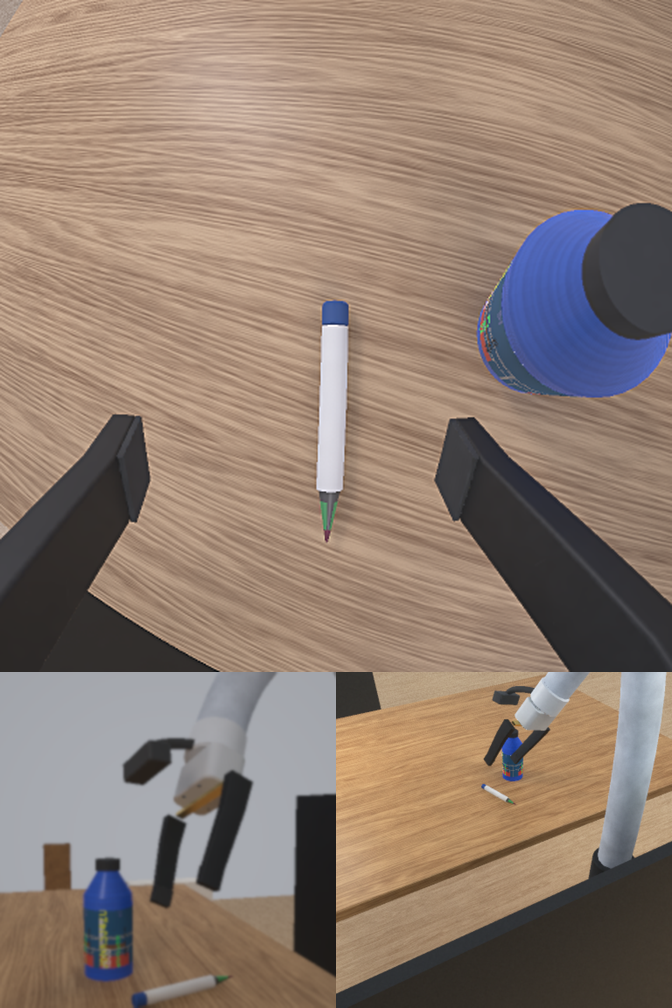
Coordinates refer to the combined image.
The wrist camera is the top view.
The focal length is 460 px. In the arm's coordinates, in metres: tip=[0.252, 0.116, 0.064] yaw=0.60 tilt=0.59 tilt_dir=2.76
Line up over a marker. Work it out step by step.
Marker: at (331, 409)
Where the gripper would land: (353, 425)
Offset right in the image ≈ -0.010 m
Offset up in the image ≈ 0.009 m
Image right, in the arm's axes = (cos(yaw), sin(yaw)) = (cos(0.60), sin(0.60)) = (0.825, 0.565)
Image up, in the arm's axes = (-sin(yaw), cos(yaw)) = (-0.565, 0.825)
Move = offset right × image right + offset up × image up = -0.010 × (0.825, 0.565) + 0.009 × (-0.565, 0.825) = (-0.013, 0.002) m
Target = tip + move = (0.252, 0.116) + (-0.013, 0.002) = (0.239, 0.118) m
Length of the move = √((-0.013)² + 0.002²) = 0.013 m
Lined up to begin with (within 0.02 m)? 0.013 < 0.02, so yes
